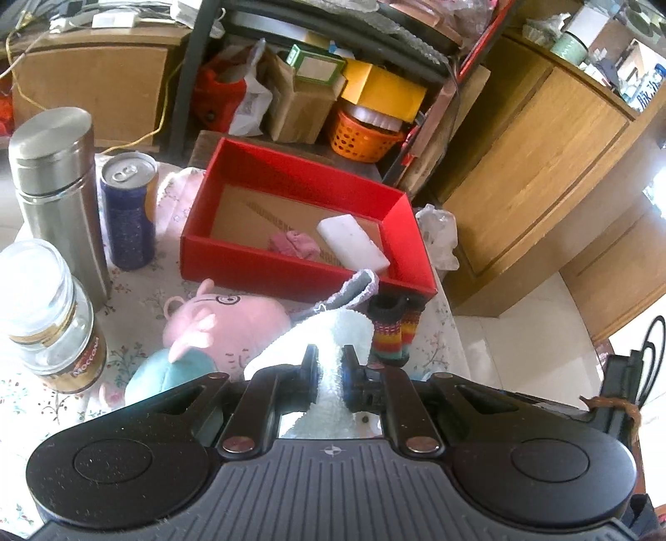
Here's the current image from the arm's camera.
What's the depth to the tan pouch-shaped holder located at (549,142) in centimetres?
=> I can't tell, because I don't see any tan pouch-shaped holder.
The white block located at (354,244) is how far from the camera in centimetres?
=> 41.1 centimeters
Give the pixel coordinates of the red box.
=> (258,262)
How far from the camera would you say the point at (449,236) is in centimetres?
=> 72.7 centimeters
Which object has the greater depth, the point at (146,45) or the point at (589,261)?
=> the point at (589,261)
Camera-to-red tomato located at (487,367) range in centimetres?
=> I don't see any red tomato in this image.
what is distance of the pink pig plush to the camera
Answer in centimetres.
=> 22.5 centimeters
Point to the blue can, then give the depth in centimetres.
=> (131,208), 21.7 centimeters
